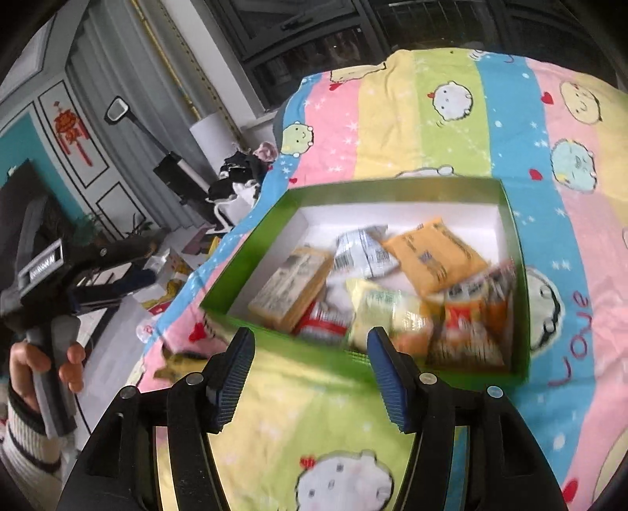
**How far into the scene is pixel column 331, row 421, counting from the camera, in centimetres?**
16.9 centimetres

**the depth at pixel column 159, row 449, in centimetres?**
18.0 centimetres

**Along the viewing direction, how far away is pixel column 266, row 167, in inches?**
21.2 inches

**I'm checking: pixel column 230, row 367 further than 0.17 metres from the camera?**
no

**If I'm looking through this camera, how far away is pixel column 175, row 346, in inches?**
11.0 inches

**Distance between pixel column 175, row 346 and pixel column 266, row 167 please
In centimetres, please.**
44.0 centimetres

